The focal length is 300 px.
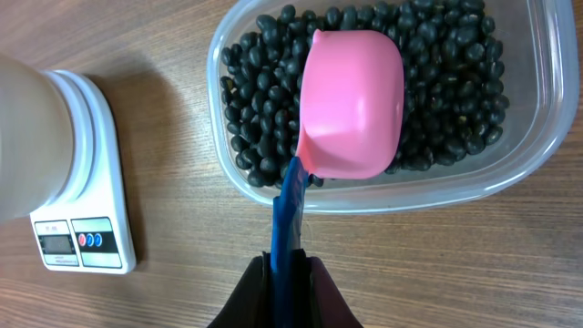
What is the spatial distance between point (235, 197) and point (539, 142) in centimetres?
20.4

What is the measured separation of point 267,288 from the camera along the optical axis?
7.6cm

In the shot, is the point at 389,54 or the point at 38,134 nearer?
the point at 389,54

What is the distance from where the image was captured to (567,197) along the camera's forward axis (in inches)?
6.40

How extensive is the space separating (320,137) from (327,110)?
1.2 cm

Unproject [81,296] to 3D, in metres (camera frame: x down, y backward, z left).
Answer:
(0.161, -0.354, 0.251)

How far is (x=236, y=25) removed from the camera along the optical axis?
0.159 m

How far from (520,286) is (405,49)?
0.507 ft

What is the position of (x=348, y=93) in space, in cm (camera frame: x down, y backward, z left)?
(-2.9, -12.3, -2.5)

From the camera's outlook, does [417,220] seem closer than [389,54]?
No

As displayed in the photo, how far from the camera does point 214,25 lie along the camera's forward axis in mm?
253

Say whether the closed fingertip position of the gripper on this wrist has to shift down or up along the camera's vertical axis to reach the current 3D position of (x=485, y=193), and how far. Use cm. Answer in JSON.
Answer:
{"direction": "up", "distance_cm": 2.3}

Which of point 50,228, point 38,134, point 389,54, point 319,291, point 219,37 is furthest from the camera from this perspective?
point 50,228

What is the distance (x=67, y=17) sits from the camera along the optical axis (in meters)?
0.334

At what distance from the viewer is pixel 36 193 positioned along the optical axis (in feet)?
0.821

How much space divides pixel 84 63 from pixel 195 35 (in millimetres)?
160

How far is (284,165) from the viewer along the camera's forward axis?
6.14 inches

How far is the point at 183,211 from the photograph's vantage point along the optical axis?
0.279 meters

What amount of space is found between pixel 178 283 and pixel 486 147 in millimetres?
280

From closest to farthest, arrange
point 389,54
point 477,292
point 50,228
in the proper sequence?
point 389,54 < point 477,292 < point 50,228

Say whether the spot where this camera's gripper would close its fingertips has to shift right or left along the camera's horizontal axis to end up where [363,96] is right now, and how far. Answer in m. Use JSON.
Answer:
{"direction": "right", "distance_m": 0.031}

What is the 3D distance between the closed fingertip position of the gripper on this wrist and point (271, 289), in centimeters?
1.9

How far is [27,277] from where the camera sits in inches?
15.83

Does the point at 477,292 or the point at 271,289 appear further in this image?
the point at 477,292

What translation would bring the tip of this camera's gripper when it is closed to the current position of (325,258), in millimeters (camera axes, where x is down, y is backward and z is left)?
(37, -128, -28)

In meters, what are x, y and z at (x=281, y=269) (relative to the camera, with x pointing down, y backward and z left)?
(0.028, -0.078, 0.002)

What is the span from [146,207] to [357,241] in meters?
0.213
